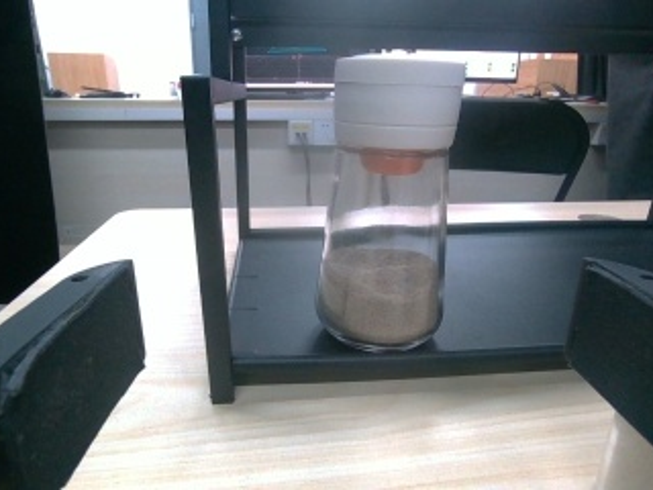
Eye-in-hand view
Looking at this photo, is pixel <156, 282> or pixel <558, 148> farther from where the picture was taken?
pixel <558, 148>
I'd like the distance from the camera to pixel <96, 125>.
153.2 centimetres
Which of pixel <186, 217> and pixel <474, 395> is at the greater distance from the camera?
pixel <186, 217>
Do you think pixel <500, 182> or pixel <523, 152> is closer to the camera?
pixel <523, 152>
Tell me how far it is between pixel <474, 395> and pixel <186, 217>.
44.4 centimetres
